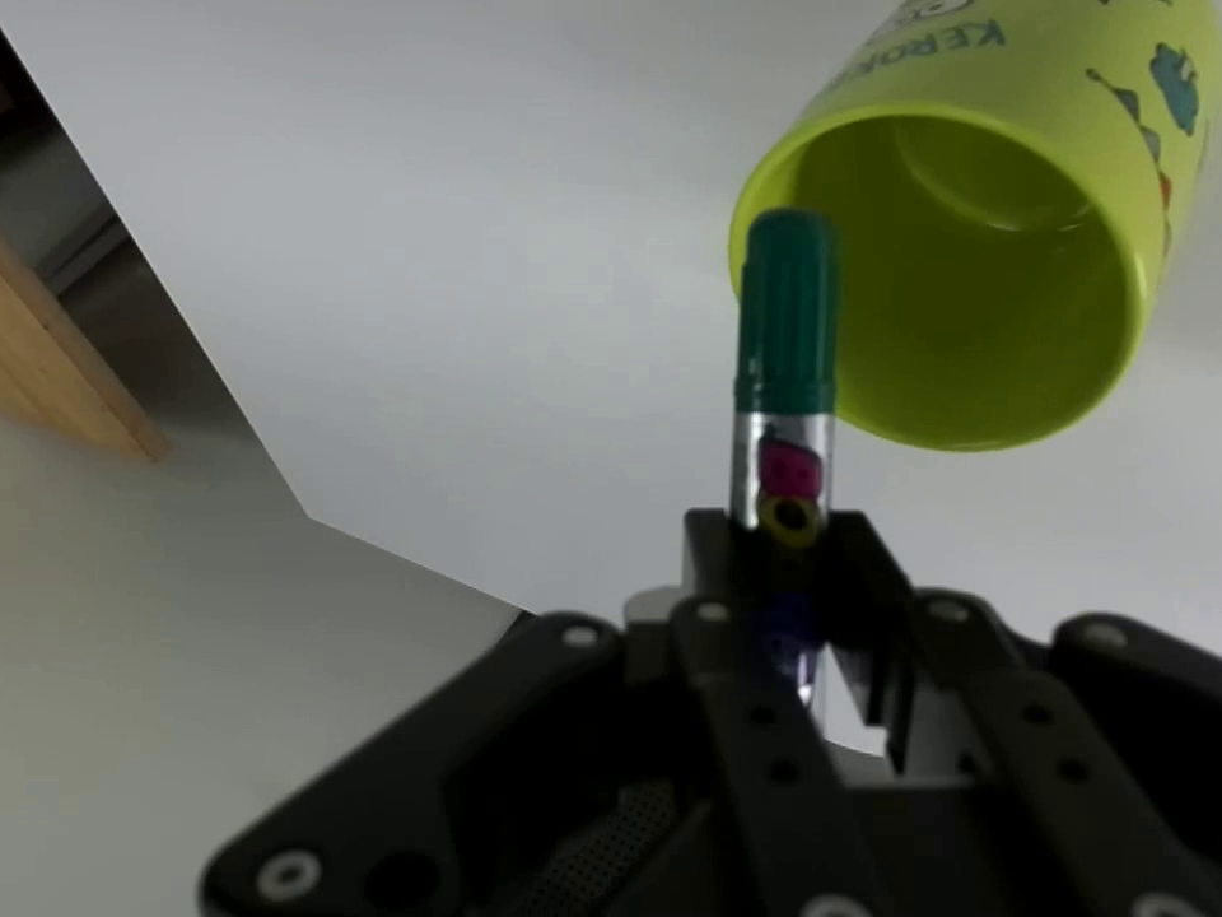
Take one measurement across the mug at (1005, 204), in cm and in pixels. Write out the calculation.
Actual size ≈ 7.1 cm
Edges: (791, 128), (1164, 261)
Apparent size = √((1164 − 791)² + (261 − 128)²) = 396 px
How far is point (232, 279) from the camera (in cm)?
57.0
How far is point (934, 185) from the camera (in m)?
0.27
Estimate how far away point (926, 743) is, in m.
0.12
